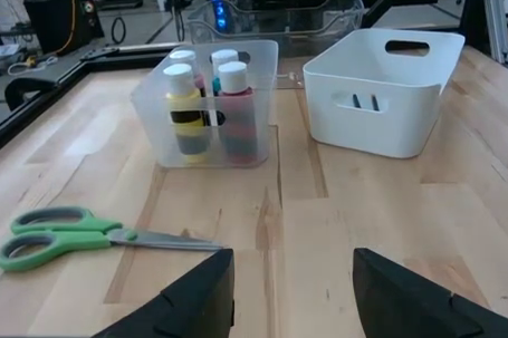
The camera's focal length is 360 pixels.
Operator: Euclidean distance, fingertips → the smooth white plastic bin seen at column 389, row 133?
Robot: around 11.3 inches
Operator: Current distance from fingertips to the scissors seen at column 56, row 230?
Robot: around 10.9 inches
